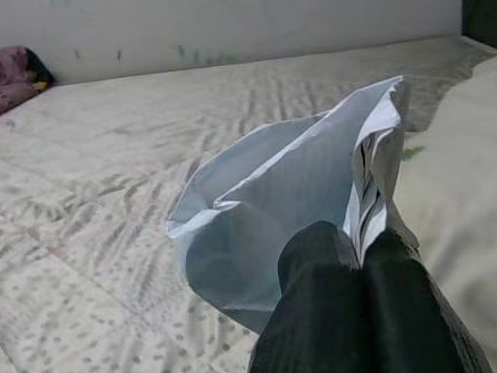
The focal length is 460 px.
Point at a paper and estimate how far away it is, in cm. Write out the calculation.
Location: (325, 167)
Endpoints: (184, 270), (401, 151)
Span in pixels = √((401 − 184)² + (270 − 151)²) = 247 px
Physical span ≈ 6.2 cm
Distance = focal length × physical span / span in pixels = 460 × 6.2 / 247 = 11.5 cm
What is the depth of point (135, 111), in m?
1.02
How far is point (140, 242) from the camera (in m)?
0.54
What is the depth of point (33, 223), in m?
0.61
